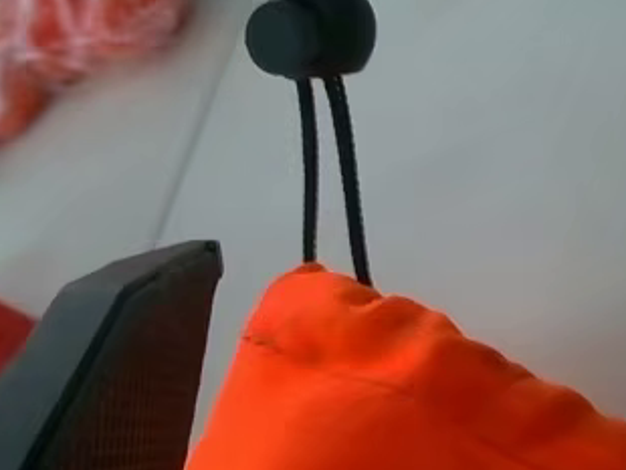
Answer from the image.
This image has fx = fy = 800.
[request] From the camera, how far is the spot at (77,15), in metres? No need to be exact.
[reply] 0.35 metres
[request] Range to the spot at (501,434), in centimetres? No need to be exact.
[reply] 10 centimetres
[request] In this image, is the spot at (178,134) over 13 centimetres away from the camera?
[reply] yes
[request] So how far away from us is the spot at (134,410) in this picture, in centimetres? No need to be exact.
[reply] 8 centimetres
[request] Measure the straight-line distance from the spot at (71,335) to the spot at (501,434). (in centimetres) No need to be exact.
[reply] 5 centimetres
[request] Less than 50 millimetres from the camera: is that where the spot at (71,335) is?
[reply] no
